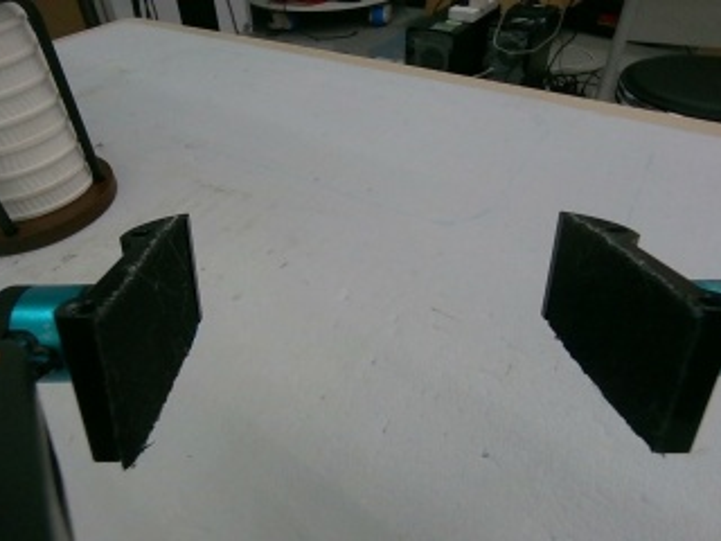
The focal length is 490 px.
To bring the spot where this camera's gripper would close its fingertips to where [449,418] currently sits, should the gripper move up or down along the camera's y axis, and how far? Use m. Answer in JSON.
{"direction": "down", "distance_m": 0.052}

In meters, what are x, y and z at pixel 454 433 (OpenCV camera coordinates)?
(0.035, 0.062, 0.189)

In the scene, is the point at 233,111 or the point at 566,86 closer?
the point at 233,111

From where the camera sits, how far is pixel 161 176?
0.34 metres

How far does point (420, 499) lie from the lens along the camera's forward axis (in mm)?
171

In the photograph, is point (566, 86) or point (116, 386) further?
point (566, 86)

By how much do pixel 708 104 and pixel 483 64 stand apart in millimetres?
924

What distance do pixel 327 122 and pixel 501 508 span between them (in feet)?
1.02

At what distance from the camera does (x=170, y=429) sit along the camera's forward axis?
0.19 meters

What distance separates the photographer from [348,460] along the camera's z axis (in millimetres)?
181

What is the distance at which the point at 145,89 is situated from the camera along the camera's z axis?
46.3cm

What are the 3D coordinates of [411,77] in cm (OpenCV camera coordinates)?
(4.7, -18.2, 46.5)

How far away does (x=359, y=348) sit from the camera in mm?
221

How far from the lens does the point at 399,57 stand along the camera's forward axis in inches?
96.35

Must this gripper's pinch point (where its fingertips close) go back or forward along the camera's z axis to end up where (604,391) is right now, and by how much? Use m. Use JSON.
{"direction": "back", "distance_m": 0.018}

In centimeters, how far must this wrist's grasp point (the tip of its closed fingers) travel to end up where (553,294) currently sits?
4.2

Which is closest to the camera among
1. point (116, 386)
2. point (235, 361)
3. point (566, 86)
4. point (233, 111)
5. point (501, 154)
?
point (116, 386)

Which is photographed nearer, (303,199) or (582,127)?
(303,199)

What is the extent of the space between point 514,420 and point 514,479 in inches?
0.94

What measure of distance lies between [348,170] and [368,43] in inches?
99.91

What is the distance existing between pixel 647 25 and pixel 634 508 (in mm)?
1836

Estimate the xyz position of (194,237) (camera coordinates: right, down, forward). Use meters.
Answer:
(-0.098, -0.019, 0.284)

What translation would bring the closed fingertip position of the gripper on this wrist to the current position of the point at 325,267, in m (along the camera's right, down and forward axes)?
(-0.022, -0.008, 0.150)

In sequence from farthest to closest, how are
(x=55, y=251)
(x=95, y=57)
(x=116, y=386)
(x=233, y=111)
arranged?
(x=95, y=57) > (x=233, y=111) > (x=55, y=251) > (x=116, y=386)

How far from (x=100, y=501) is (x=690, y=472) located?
0.21m

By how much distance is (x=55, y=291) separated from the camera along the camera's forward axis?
0.266ft

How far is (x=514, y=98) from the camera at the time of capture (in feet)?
1.38
